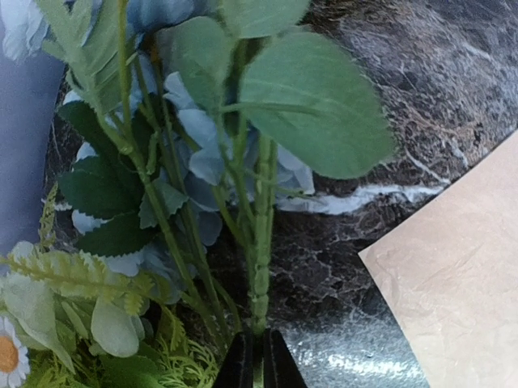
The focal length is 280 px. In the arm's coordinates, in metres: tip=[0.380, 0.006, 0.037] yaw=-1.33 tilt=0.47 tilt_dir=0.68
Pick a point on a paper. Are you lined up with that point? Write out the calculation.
Paper: at (443, 270)
Where the gripper would land: (269, 317)
Gap right in the picture ≈ 0.076 m
Gap up in the picture ≈ 0.020 m
Picture right, in the arm's axes = (cos(yaw), sin(yaw)) = (cos(-1.33), sin(-1.33)) = (0.238, -0.971)
Picture up, in the arm's axes = (-sin(yaw), cos(yaw)) = (0.971, 0.238)
Move = gap right * picture right + gap up * picture up = 0.076 * (0.238, -0.971) + 0.020 * (0.971, 0.238) = (0.038, -0.069) m
Goal = tip + move = (0.380, 0.006) + (0.038, -0.069) = (0.418, -0.063) m
Distance to move = sqrt(0.038^2 + (-0.069)^2) = 0.079 m
Lined up (within 0.02 m)? 0.079 >= 0.02, so no
